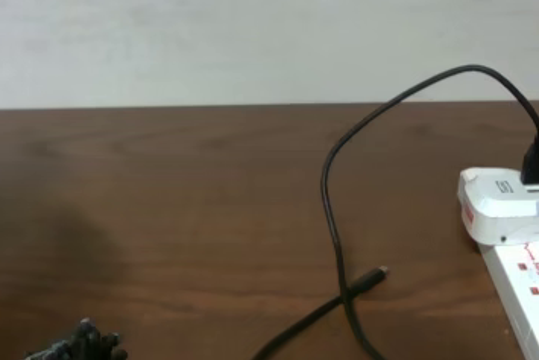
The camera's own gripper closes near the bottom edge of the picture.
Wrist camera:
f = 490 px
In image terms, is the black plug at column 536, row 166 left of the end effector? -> No
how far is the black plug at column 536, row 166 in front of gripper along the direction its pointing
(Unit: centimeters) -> About 23.9 cm.
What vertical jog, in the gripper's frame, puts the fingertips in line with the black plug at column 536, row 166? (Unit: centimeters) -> 6.5 cm down.
